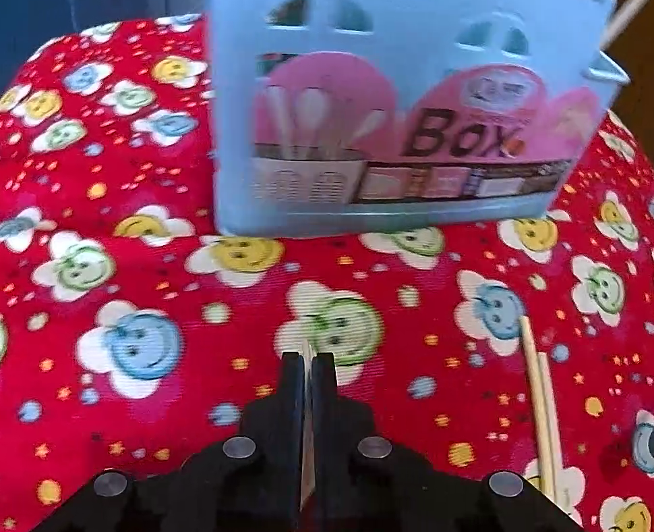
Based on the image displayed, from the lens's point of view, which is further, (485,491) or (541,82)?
(541,82)

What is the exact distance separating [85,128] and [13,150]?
0.179 feet

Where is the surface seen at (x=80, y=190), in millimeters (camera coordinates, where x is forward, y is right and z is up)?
(193, -132, 40)

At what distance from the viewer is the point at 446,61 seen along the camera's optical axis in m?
0.12

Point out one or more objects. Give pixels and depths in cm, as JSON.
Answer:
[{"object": "light blue utensil box", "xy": [387, 91], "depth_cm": 12.9}, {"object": "red flowered cloth", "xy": [184, 306], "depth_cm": 14.8}]

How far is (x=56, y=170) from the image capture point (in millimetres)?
197

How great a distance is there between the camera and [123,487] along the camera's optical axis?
6.3cm

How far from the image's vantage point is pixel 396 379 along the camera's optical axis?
15.0 centimetres

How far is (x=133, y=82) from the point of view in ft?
0.84

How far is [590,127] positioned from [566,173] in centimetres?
3.3

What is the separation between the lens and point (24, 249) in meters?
0.16

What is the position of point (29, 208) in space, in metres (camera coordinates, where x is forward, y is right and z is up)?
(0.181, -0.160, 0.030)

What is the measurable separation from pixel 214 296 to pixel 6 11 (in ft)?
1.91

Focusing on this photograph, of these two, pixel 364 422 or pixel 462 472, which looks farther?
pixel 462 472

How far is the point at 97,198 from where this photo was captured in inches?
7.59

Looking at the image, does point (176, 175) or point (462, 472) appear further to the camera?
point (176, 175)

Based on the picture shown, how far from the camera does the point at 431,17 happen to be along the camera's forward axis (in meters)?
0.11

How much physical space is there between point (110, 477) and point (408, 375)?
11.2cm
